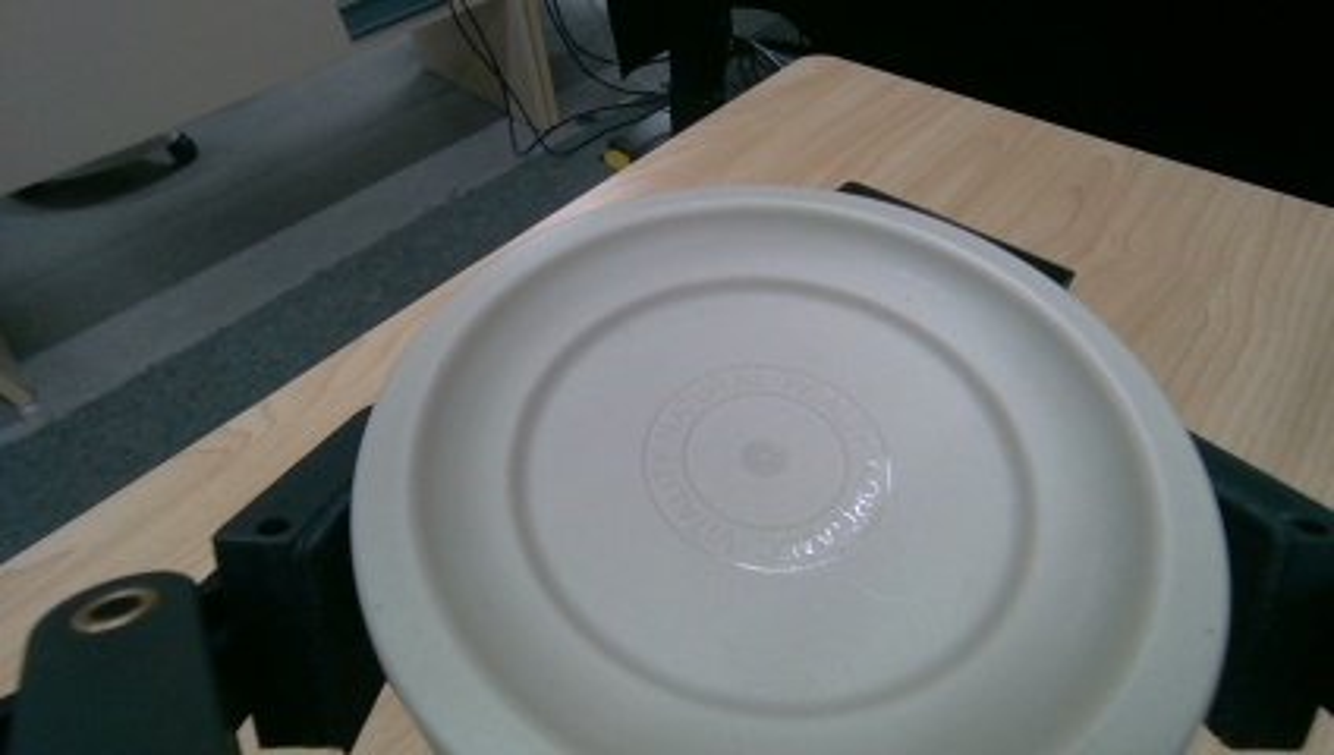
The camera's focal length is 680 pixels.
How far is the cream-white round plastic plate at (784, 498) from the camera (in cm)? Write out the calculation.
True size ≈ 8.3 cm
Edges: (357, 470), (1200, 470)
Apparent size = 1200 - 357 = 843 px
Distance from the camera = focal length * true size / apparent size = 680 * 8.3 / 843 = 6.7 cm
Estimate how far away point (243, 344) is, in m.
1.221
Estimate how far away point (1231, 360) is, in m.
0.321
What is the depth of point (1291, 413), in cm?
30.1
